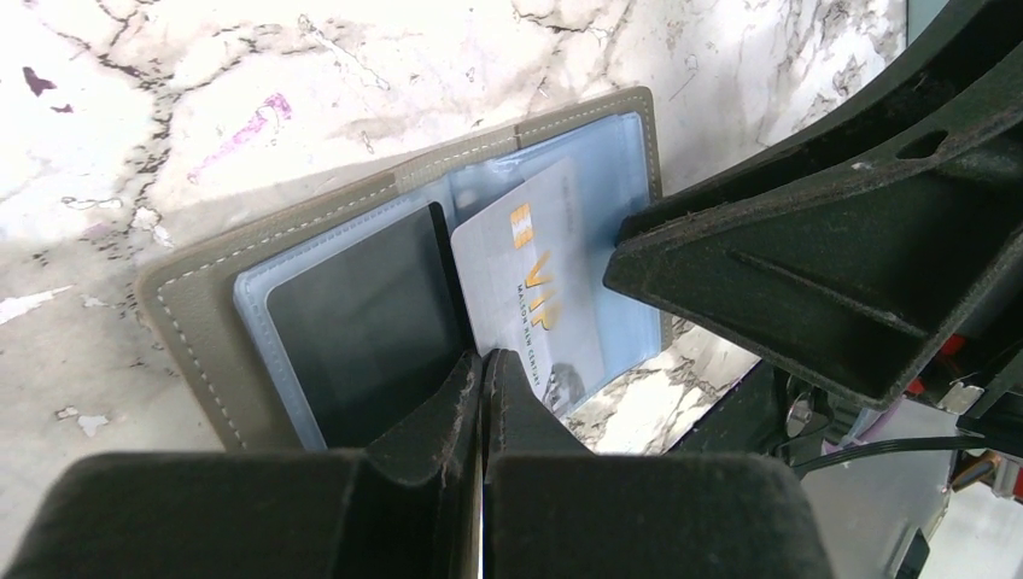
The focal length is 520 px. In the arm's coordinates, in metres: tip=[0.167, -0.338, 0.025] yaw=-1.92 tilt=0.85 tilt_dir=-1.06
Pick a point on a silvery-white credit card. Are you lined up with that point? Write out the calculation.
Silvery-white credit card: at (520, 241)
Going straight down, the gripper lands at: (464, 347)
Gap right in the picture ≈ 0.015 m
Gap up in the picture ≈ 0.033 m
Picture right, in the arm's axes = (cos(yaw), sin(yaw)) = (cos(-1.92), sin(-1.92)) = (-0.342, -0.940)
Picture up, in the arm's axes = (-sin(yaw), cos(yaw)) = (0.940, -0.342)
Move = gap right * picture right + gap up * picture up = 0.015 * (-0.342, -0.940) + 0.033 * (0.940, -0.342) = (0.026, -0.025) m
New position = tip + move = (0.167, -0.338) + (0.026, -0.025) = (0.193, -0.363) m
Distance to move = sqrt(0.026^2 + (-0.025)^2) = 0.036 m
Lined up (within 0.02 m)? 0.036 >= 0.02, so no
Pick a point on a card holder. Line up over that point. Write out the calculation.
Card holder: at (480, 165)
Going straight down, the gripper lands at: (464, 347)
Gap right in the picture ≈ 0.005 m
Gap up in the picture ≈ 0.055 m
Picture right, in the arm's axes = (cos(yaw), sin(yaw)) = (cos(-1.92), sin(-1.92)) = (-0.342, -0.940)
Picture up, in the arm's axes = (-sin(yaw), cos(yaw)) = (0.940, -0.342)
Move = gap right * picture right + gap up * picture up = 0.005 * (-0.342, -0.940) + 0.055 * (0.940, -0.342) = (0.050, -0.024) m
New position = tip + move = (0.167, -0.338) + (0.050, -0.024) = (0.217, -0.362) m
Distance to move = sqrt(0.050^2 + (-0.024)^2) = 0.055 m
Lined up already (within 0.02 m)? 0.055 >= 0.02, so no
